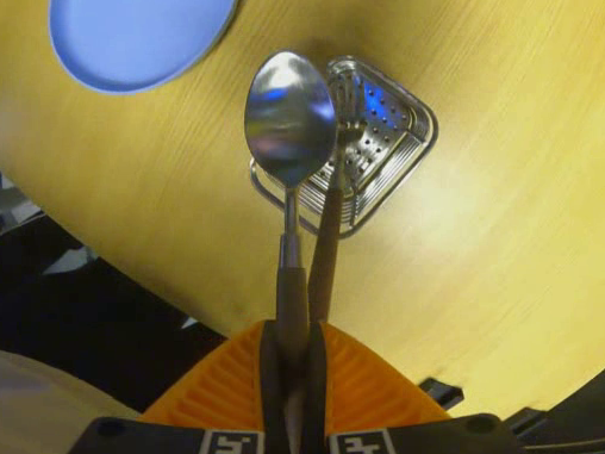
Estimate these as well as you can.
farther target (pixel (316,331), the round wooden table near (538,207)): round wooden table near (538,207)
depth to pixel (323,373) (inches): 4
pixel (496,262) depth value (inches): 12
